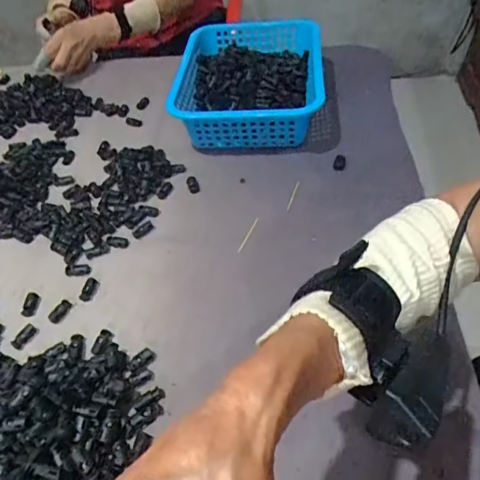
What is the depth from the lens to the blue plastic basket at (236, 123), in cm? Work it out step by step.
Edge pixels: (167, 97), (325, 96)
Physical size parallel to the image plane: about 25.2 cm
Size in the image = sqrt((325 - 167)^2 + (97 - 96)^2) = 158 px
Focal length: about 450 px
Depth = focal length * physical size / size in the image = 450 * 25.2 / 158 = 71.8 cm
